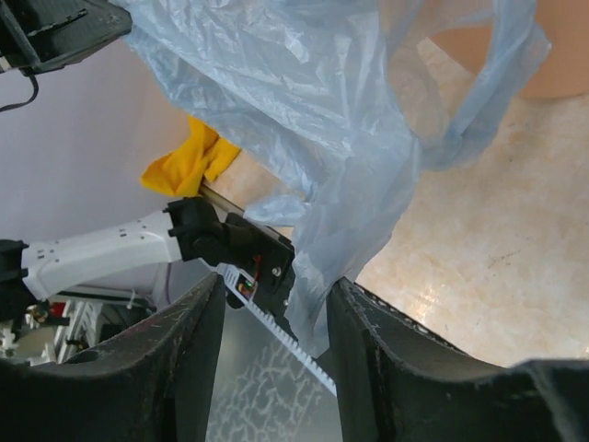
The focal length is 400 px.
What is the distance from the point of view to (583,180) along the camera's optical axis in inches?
13.42

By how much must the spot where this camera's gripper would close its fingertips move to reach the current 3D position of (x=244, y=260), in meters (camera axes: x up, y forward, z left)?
(-0.040, 0.477, 0.072)

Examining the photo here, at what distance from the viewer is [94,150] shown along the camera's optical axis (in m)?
0.752

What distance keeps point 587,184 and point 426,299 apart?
178 millimetres

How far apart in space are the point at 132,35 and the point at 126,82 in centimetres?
50.1

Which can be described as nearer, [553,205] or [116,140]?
[553,205]

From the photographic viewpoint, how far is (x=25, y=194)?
705 mm

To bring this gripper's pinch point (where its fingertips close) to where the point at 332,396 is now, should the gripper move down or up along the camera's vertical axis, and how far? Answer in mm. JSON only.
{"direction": "down", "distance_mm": 189}

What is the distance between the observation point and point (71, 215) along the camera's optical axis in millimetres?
765

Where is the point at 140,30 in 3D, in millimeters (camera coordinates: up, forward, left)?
(143, 296, 116)

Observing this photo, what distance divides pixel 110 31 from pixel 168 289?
64.7 cm

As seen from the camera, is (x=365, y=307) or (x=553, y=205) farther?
(x=553, y=205)

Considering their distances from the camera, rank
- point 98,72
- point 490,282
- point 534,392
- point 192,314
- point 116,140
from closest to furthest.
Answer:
point 534,392, point 192,314, point 490,282, point 98,72, point 116,140

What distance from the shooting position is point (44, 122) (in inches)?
27.10

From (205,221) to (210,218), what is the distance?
0.52 inches

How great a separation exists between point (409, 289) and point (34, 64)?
405 mm

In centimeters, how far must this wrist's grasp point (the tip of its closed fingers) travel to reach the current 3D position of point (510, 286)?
30.0

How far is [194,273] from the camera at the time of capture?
2.603 feet

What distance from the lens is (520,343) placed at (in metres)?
0.349

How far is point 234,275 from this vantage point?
2.244 feet

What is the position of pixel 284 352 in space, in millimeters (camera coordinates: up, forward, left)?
(-182, 552, 14)

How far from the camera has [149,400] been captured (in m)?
0.064

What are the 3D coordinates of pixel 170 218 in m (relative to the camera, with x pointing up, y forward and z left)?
(0.003, 0.554, 0.174)

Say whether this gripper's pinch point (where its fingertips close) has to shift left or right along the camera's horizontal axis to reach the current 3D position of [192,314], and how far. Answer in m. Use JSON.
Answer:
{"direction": "left", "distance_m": 0.018}

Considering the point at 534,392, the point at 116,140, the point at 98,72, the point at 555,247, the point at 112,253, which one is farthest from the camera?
the point at 116,140

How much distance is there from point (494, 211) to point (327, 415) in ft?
0.991

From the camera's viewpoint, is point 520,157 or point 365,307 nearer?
point 365,307
